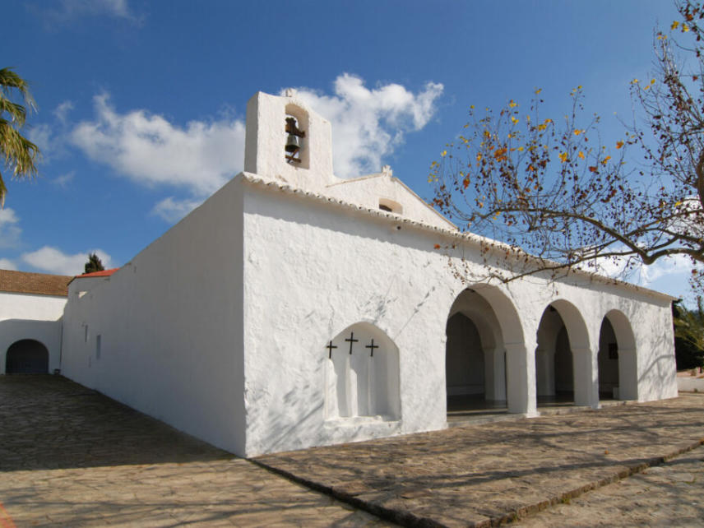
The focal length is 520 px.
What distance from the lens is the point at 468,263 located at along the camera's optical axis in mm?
9254

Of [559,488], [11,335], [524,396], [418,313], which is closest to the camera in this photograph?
[559,488]

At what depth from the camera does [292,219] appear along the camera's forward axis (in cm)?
707

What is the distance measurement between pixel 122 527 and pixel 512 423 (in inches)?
273

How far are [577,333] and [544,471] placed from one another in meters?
7.04

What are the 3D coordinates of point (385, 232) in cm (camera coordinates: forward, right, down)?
(811, 52, -49)

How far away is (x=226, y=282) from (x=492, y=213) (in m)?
3.54

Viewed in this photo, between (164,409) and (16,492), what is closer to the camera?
(16,492)

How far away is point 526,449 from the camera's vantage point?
6.77 meters

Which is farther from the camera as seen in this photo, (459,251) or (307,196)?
(459,251)

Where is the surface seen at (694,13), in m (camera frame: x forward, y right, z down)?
(5.21, 3.48, -2.55)

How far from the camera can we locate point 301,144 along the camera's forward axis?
909 centimetres

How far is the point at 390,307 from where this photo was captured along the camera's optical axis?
7.94m

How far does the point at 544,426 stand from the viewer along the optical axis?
877 centimetres

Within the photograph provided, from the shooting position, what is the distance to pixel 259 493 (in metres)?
4.92

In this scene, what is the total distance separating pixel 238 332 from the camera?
21.2 feet

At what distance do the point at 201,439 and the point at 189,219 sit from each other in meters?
3.36

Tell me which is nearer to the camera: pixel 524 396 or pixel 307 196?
pixel 307 196

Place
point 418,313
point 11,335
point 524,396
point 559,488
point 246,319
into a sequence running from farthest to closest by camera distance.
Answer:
point 11,335
point 524,396
point 418,313
point 246,319
point 559,488

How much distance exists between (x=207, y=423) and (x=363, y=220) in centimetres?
365

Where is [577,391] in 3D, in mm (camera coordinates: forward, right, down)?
(11718, 5127, 2902)

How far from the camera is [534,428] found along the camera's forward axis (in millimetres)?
8492

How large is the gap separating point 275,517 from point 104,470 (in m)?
2.57
